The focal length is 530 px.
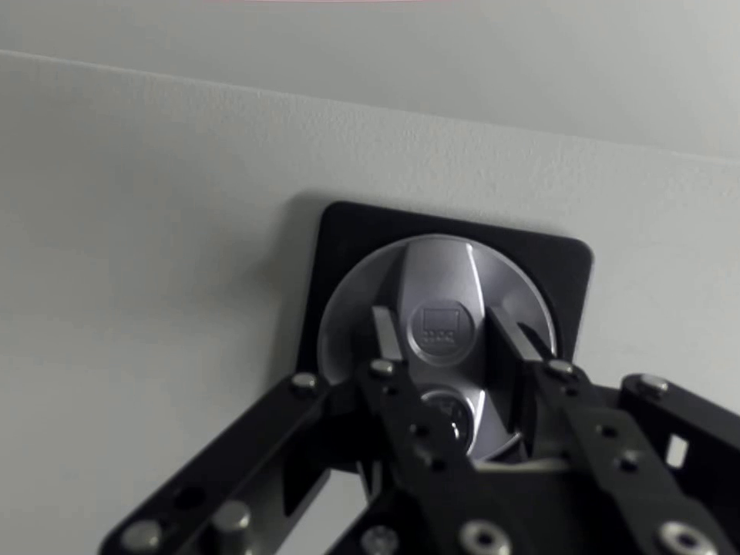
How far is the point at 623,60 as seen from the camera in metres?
0.241

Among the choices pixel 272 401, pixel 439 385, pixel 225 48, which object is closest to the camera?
pixel 272 401

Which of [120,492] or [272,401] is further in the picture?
[120,492]

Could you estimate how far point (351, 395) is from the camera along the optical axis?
127mm

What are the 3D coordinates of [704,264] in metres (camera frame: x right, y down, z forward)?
(0.141, -0.005, 0.235)

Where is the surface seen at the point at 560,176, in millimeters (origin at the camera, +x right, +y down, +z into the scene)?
(78, -42, 224)

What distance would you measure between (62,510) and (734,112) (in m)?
0.342

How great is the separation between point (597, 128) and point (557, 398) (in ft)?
0.551

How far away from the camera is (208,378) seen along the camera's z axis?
21.5 cm

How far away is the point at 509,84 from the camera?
0.238m

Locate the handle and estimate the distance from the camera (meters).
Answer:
[439, 280], 0.185 meters

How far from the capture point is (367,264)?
0.196 metres

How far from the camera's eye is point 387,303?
18.8 cm

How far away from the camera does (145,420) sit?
214mm

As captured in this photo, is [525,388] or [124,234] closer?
[525,388]

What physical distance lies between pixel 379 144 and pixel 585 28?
0.358 feet

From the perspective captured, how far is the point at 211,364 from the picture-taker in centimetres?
21.4

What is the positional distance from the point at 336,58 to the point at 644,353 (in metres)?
0.183
